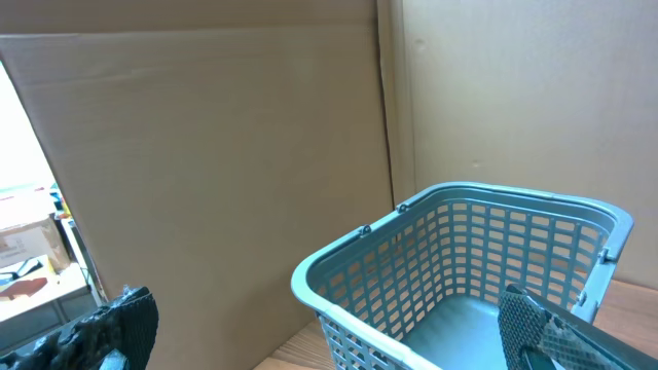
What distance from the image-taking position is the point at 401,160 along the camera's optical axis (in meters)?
0.95

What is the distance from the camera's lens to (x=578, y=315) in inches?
11.74

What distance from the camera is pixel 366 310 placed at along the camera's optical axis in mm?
568

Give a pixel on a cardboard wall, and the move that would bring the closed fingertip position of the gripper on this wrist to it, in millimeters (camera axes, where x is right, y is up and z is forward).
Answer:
[206, 154], offset (-198, 84, 441)

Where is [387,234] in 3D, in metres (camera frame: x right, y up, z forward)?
(0.095, -0.082, 0.559)

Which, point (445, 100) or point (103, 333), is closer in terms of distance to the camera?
point (103, 333)

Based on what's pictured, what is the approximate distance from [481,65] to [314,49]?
0.40 meters

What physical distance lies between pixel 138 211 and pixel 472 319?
0.62 m

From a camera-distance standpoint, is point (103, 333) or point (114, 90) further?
point (114, 90)

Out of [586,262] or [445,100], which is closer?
[586,262]

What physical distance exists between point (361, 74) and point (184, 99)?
44.6 cm

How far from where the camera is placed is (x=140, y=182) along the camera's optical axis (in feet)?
1.54

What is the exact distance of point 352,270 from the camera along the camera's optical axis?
21.24 inches

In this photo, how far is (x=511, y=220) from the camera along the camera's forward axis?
0.59 meters

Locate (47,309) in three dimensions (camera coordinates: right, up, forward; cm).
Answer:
(-116.4, -51.2, 136.2)

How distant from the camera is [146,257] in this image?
485mm

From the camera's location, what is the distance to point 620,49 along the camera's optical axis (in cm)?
60.5

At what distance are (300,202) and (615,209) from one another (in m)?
0.52
